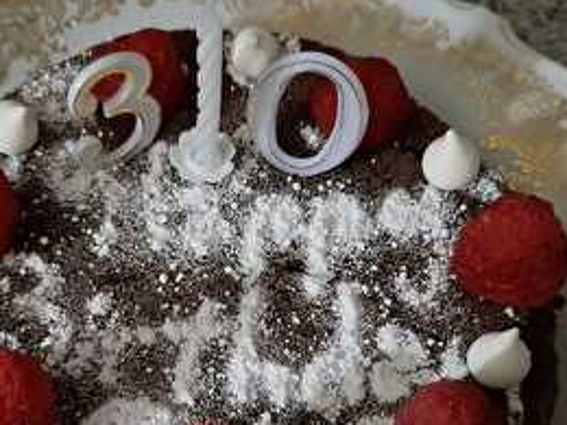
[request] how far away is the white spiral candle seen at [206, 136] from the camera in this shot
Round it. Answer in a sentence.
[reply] Seen from the camera, the white spiral candle seen at [206, 136] lies at a depth of 41 cm.
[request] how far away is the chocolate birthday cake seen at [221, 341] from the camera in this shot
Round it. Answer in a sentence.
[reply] Seen from the camera, the chocolate birthday cake seen at [221, 341] lies at a depth of 40 cm.
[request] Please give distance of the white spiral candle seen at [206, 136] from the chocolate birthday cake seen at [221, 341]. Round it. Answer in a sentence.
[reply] The Euclidean distance from the white spiral candle seen at [206, 136] to the chocolate birthday cake seen at [221, 341] measures 5 cm.
